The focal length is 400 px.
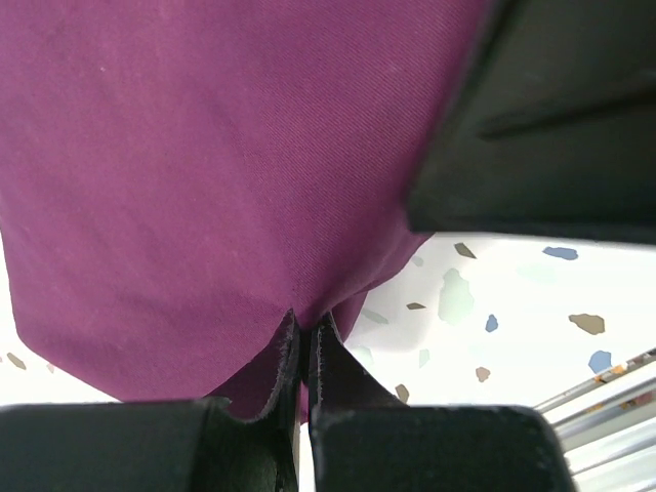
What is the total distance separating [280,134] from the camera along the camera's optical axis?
0.14 meters

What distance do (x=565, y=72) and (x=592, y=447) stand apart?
248 mm

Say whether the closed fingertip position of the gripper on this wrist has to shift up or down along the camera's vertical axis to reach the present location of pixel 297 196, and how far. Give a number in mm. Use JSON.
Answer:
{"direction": "up", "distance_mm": 42}

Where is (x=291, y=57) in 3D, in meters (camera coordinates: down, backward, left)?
(-0.062, -0.129, 0.014)

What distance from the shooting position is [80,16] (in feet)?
0.56

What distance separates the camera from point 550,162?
8.0 cm

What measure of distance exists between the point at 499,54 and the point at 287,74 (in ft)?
0.23

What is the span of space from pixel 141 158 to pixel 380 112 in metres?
0.12

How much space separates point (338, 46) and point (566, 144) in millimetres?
75

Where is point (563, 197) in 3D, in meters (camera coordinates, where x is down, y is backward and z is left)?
(-0.011, -0.080, -0.046)

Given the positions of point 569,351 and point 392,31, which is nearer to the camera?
point 392,31

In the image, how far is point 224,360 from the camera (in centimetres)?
19.7

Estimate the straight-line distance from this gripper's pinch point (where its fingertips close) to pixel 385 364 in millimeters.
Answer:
117

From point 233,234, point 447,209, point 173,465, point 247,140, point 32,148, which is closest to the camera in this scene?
point 173,465

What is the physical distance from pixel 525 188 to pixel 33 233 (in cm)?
25.0

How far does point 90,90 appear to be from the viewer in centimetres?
18.3

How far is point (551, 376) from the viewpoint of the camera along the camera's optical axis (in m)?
0.23

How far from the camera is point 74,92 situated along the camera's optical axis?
0.19 metres

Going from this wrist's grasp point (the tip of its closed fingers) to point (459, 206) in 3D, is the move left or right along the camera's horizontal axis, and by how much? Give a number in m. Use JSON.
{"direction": "right", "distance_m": 0.040}

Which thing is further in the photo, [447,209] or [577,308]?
[577,308]

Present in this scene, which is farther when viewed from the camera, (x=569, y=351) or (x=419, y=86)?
(x=569, y=351)

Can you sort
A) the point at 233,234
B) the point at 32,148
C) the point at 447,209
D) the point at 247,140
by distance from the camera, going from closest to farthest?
the point at 447,209 → the point at 247,140 → the point at 233,234 → the point at 32,148

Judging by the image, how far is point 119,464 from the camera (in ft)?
0.10

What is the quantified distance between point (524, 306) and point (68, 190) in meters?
0.25

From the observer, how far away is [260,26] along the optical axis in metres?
0.13

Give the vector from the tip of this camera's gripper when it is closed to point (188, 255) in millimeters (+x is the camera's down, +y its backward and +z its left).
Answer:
(-21, -43, 62)

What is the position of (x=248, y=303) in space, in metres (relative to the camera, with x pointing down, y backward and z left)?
(0.025, -0.184, 0.040)
